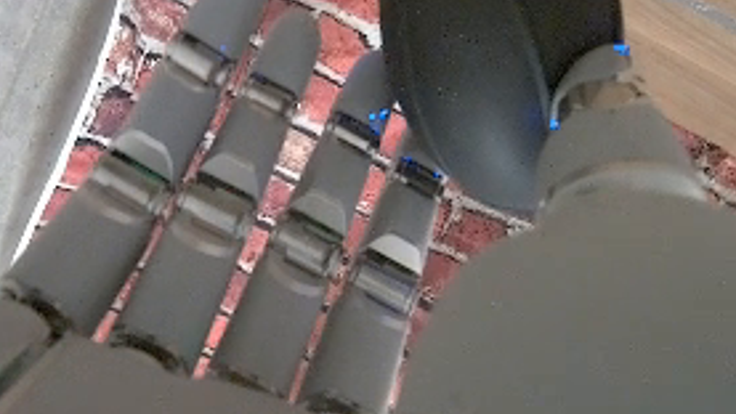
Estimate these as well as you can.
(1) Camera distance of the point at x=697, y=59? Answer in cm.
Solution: 61.6 cm
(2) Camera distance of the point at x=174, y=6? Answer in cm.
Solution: 77.1 cm
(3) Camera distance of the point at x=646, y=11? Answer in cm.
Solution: 57.3 cm
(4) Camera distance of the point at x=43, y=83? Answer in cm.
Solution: 66.2 cm
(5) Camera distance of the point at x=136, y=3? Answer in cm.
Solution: 75.9 cm
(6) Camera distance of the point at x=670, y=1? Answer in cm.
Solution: 53.8 cm
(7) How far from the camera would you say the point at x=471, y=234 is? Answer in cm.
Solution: 80.4 cm
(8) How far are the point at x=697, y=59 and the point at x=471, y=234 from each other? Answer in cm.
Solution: 30.1 cm
